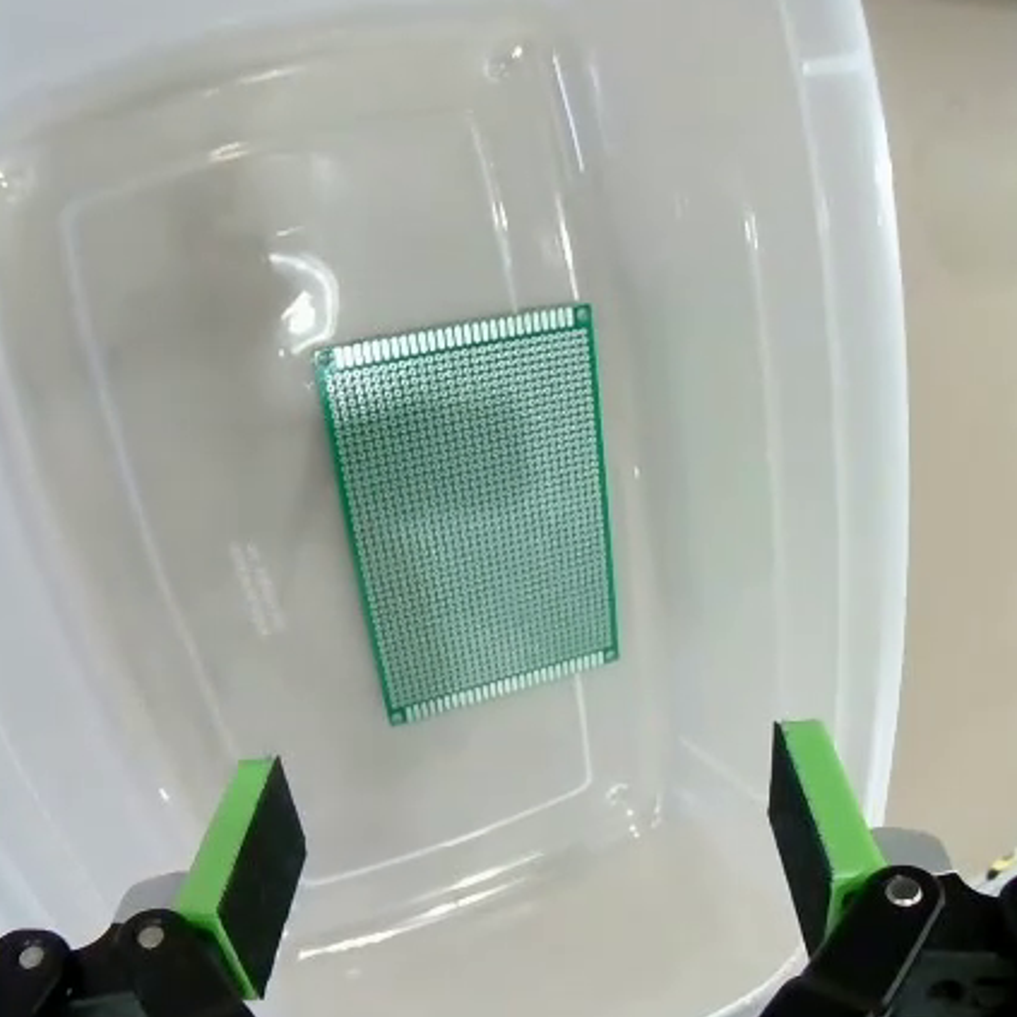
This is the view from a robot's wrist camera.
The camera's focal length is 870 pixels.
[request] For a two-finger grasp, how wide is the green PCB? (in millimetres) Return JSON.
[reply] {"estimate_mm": 81}
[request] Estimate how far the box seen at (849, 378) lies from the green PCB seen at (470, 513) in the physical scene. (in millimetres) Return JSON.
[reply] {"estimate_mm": 123}
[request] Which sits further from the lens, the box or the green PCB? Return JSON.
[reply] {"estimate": "green PCB"}
